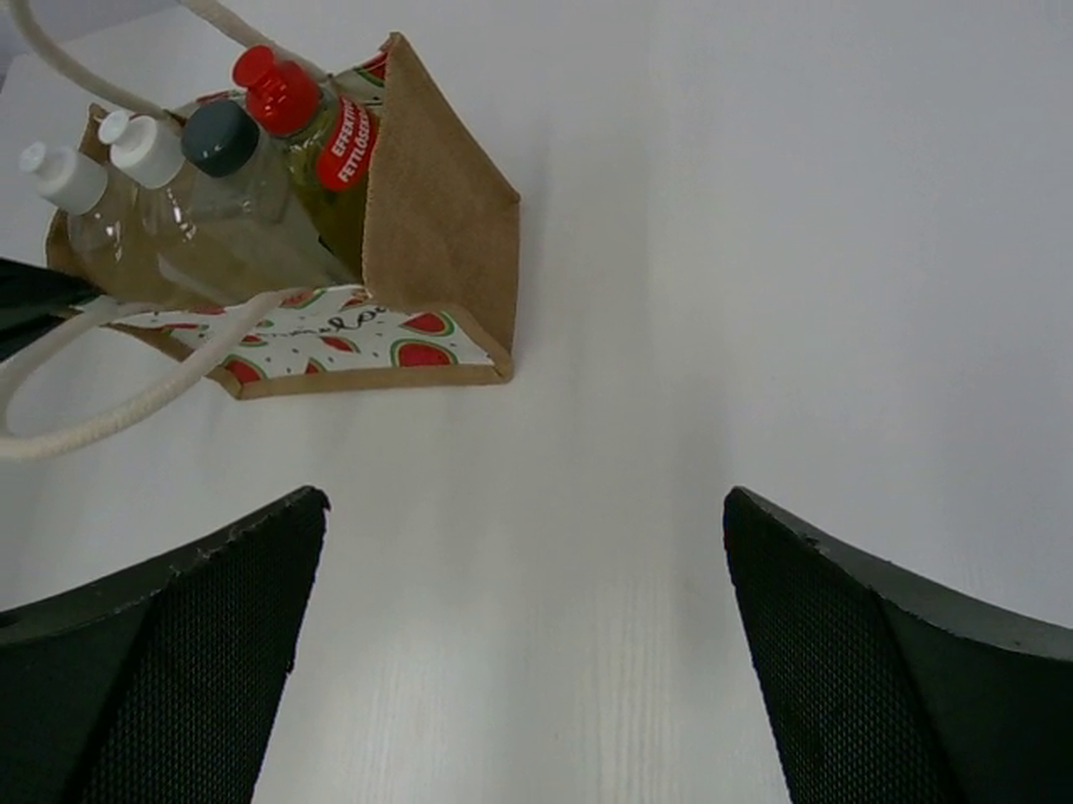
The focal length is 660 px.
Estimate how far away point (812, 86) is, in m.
0.407
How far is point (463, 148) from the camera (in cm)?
37.9
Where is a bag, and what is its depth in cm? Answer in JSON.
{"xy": [285, 344], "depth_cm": 39.8}
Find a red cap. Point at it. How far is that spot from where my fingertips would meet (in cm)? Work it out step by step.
Where the fingertips would meet: pixel (519, 496), depth ≈ 14.9 cm
Red cap: pixel (280, 92), depth ≈ 26.7 cm
Forward = object depth - fingertip depth = 26.7 - 14.9 = 11.8 cm
Right of the fingertips ≈ -10.1 cm
Down from the fingertips ≈ -15.0 cm
Total distance = √(forward² + right² + down²) = √(11.8² + (-10.1)² + (-15.0)²) = 21.6 cm
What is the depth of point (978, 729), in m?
0.066
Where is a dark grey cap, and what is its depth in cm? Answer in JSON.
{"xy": [222, 134], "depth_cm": 29.7}
